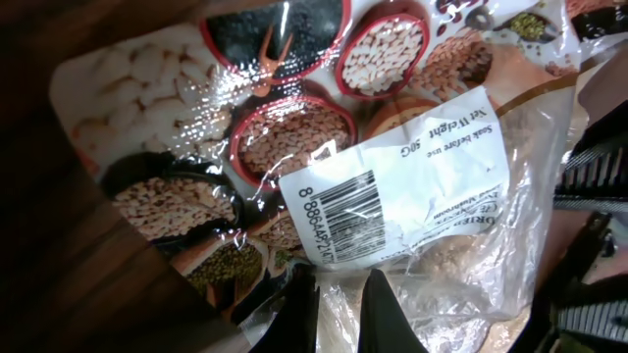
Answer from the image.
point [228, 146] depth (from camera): 2.4 in
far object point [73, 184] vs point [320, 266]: point [320, 266]
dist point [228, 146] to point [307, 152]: 0.6 in
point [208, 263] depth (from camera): 2.7 in
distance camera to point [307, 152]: 2.7 in
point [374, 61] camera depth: 2.6 in
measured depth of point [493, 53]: 3.2 in
